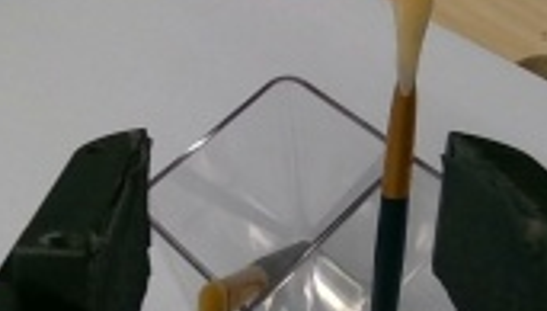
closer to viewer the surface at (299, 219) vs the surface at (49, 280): The surface at (49, 280)
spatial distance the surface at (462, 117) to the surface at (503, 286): 24.2 centimetres
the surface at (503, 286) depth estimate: 8.3 centimetres
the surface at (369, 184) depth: 21.0 centimetres
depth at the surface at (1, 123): 33.8 centimetres
